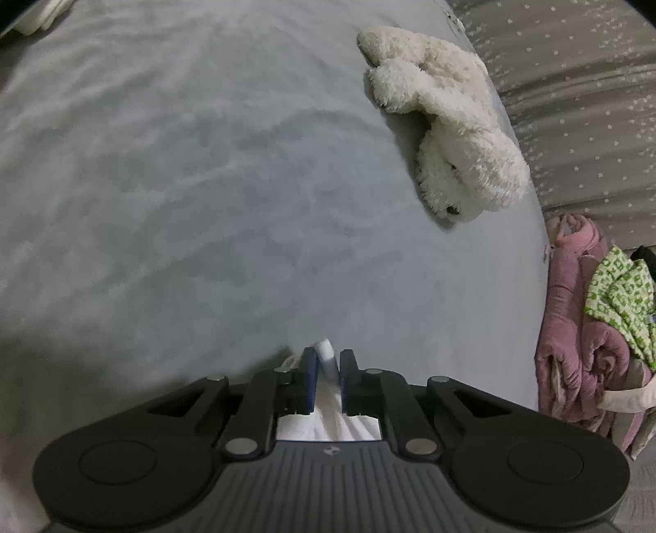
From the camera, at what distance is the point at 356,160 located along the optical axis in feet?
0.789

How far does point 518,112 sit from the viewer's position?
1.557 metres

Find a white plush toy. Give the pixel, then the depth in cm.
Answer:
(447, 119), 25.0 cm

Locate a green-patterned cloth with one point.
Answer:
(619, 295)

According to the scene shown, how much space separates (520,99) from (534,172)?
540 mm

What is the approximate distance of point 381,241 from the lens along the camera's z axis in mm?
251

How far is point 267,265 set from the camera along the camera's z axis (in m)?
0.176

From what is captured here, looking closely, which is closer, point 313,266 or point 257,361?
point 257,361

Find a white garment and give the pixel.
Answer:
(328, 422)

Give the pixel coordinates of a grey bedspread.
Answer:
(205, 185)

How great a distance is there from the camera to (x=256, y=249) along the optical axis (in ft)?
0.562

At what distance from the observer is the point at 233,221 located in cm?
16.3

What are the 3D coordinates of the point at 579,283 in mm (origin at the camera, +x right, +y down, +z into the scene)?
(842, 0, 774)

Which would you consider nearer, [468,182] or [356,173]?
[356,173]

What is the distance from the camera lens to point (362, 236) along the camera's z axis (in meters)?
0.235

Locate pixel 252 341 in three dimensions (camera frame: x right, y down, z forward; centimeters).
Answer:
(-4.3, 3.2, 16.4)

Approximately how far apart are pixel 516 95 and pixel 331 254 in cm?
219.6

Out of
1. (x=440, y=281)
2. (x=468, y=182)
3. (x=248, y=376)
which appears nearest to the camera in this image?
(x=248, y=376)

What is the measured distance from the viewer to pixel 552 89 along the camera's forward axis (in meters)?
1.296

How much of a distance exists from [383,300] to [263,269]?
111 mm

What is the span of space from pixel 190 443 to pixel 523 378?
0.723m
